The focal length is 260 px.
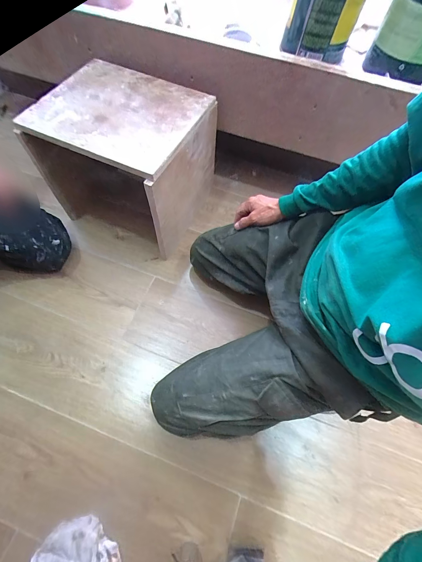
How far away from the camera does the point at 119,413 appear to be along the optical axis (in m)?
0.62

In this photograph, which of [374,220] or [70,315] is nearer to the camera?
[374,220]

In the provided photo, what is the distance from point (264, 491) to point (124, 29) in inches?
42.34

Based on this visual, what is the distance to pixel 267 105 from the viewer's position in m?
0.67

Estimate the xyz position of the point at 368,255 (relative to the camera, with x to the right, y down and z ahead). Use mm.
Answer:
(204, -33, 342)

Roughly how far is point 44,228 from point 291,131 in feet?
2.28

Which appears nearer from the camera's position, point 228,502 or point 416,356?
point 416,356

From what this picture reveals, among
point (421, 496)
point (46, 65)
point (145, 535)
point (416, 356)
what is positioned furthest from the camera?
point (46, 65)

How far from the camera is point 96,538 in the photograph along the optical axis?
0.51 meters

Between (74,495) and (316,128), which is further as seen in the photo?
(316,128)

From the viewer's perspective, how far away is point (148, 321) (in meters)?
0.72

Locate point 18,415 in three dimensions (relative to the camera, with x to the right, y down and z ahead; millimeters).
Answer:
(-444, 310, 612)

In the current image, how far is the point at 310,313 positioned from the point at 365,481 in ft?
1.53

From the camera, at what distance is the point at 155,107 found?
0.61m

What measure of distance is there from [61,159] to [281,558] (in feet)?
3.40

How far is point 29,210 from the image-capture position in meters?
0.65

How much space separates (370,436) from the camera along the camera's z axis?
61.7 cm

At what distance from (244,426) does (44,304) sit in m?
0.61

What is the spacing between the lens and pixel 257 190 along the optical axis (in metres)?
0.96

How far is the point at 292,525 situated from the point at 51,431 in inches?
22.31

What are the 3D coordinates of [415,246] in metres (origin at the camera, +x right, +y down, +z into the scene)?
(0.223, -0.037, 0.288)

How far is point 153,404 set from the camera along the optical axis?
1.831 ft

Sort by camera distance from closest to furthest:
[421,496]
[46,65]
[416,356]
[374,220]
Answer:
1. [416,356]
2. [374,220]
3. [421,496]
4. [46,65]
